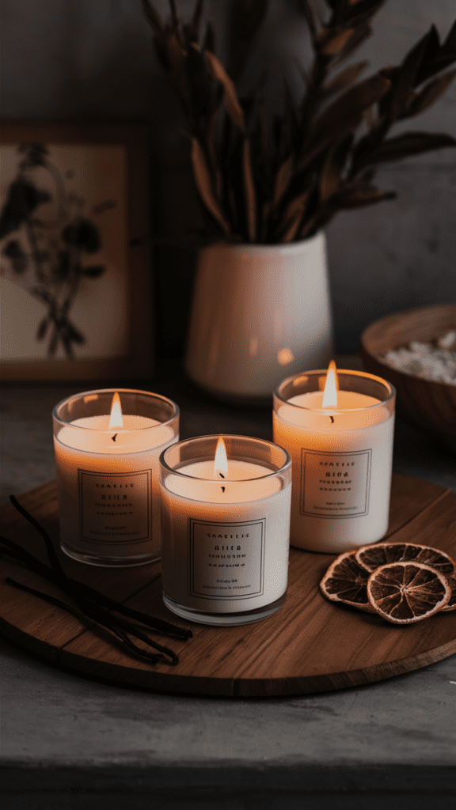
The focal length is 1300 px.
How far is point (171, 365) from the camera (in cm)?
112.8
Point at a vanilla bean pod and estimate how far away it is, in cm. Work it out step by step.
Position in the image: (91, 591)
Edge pixels: (9, 500), (185, 639)
Apparent span = sqrt((185 - 9)**2 + (639 - 500)**2) = 224 px
Actual span ~ 12.2 cm
Depth = focal length * actual span / apparent span = 1300 * 12.2 / 224 = 70.8 cm
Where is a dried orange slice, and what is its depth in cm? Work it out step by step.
Position in the image: (403, 555)
Edge pixels: (355, 552), (452, 560)
Apparent span = sqrt((452 - 355)**2 + (560 - 552)**2) = 97 px
Actual span ~ 5.7 cm
Depth = focal length * actual span / apparent span = 1300 * 5.7 / 97 = 76.4 cm
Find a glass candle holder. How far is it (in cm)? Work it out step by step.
Position in the image: (225, 530)
Edge pixels: (223, 623), (226, 436)
Apparent span = sqrt((226 - 223)**2 + (623 - 436)**2) = 187 px
Actual span ~ 10.0 cm
Depth = focal length * actual span / apparent span = 1300 * 10.0 / 187 = 69.5 cm
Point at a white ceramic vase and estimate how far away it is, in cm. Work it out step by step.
Position in the image: (258, 316)
Edge pixels: (213, 393), (320, 232)
Apparent span = sqrt((320 - 213)**2 + (393 - 232)**2) = 193 px
Actual span ~ 14.7 cm
Depth = focal length * actual span / apparent span = 1300 * 14.7 / 193 = 99.0 cm
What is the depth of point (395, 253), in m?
1.122
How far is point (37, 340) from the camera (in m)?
1.060
